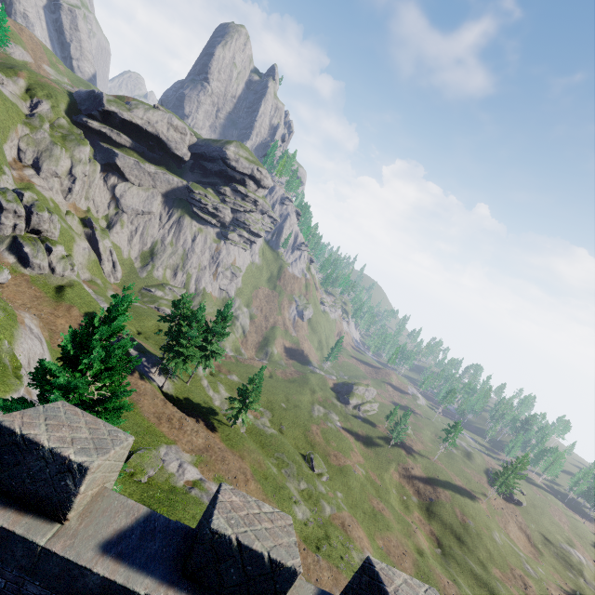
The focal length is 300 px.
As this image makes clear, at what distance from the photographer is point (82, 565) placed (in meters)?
3.58

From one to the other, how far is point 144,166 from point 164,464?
226ft

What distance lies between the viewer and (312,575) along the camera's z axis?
29.2m

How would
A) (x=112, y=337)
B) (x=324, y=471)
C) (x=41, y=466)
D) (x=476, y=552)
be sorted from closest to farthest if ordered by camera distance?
(x=41, y=466) < (x=112, y=337) < (x=324, y=471) < (x=476, y=552)

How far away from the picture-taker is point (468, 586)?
45250 millimetres

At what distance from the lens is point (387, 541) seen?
143ft

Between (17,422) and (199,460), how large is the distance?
33884 mm

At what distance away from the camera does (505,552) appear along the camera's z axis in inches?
2210

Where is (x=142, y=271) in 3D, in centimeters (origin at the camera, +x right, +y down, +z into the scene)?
(-3714, -636, 7138)

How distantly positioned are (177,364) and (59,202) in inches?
1782

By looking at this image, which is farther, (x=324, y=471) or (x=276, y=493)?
(x=324, y=471)

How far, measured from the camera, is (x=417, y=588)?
4.84 metres

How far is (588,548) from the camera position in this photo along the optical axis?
236 feet

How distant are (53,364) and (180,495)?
19208 mm

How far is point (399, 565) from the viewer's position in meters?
40.7

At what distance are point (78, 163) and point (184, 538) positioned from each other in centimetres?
7716

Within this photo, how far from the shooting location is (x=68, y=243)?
5362cm

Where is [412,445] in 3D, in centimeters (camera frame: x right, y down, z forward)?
(2902, 3748, 7519)

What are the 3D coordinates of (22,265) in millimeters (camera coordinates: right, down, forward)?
(-34513, -4029, 37375)

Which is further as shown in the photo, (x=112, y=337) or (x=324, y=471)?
(x=324, y=471)

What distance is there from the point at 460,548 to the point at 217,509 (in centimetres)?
7118

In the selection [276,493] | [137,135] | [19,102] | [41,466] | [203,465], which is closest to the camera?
[41,466]

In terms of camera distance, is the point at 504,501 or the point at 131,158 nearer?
the point at 131,158
